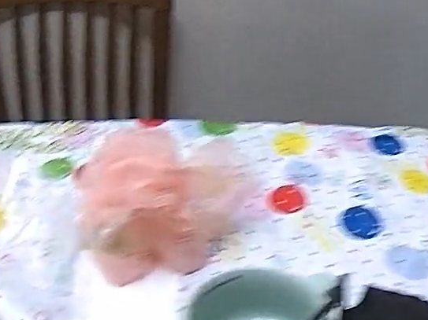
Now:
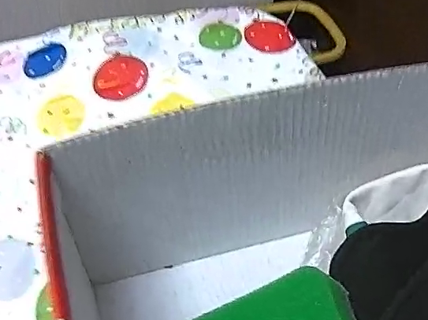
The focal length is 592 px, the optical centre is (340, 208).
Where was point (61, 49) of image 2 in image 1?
[397, 140]
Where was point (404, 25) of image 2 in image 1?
out of view
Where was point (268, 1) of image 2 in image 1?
out of view
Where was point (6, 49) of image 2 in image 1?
[352, 130]
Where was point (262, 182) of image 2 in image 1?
out of view
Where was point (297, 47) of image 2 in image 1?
out of view
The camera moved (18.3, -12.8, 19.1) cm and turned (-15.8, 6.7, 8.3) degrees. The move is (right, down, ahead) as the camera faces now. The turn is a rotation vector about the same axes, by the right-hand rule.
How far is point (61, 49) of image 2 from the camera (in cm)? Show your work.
Same point in image 1: (397, 140)
Lens distortion: too large to triangulate
Depth by eye ≈ 41.2 cm
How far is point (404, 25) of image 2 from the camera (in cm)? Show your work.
Same point in image 1: out of view, so can't triangulate
Depth by eye ≈ 174.9 cm
